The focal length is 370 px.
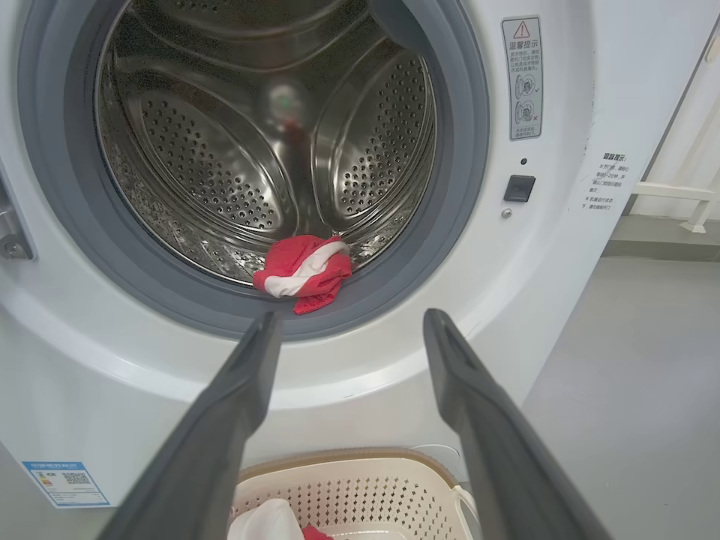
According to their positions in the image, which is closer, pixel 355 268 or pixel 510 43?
pixel 510 43

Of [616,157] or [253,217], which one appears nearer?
[616,157]

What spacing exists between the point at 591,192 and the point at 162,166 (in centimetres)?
59.5

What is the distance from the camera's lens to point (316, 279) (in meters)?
0.349

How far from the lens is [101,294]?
30.6 cm

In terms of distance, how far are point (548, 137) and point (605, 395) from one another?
68.9 centimetres

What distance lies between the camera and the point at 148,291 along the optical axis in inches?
12.27

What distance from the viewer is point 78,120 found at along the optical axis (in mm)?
257

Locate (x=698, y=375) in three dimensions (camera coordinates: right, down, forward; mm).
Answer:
(800, 248, 833)

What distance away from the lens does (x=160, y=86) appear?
54.6 cm

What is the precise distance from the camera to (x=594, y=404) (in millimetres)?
720

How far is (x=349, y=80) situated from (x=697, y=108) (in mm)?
1551

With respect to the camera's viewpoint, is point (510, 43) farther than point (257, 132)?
No

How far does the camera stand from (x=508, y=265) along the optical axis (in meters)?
0.343

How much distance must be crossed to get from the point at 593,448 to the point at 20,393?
0.824 meters

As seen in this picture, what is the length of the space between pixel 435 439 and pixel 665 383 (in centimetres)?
68.7

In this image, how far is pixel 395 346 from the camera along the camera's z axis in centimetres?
38.0

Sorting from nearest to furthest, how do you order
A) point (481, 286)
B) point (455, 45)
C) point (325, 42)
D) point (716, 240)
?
point (455, 45) → point (481, 286) → point (325, 42) → point (716, 240)

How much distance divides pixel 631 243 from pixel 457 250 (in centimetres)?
135.5

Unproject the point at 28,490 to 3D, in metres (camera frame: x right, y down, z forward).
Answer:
(-0.470, 0.312, 0.472)

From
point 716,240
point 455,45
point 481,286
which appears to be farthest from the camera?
point 716,240

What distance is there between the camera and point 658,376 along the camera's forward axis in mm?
813

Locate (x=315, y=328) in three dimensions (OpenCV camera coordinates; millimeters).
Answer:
(-43, 59, 358)
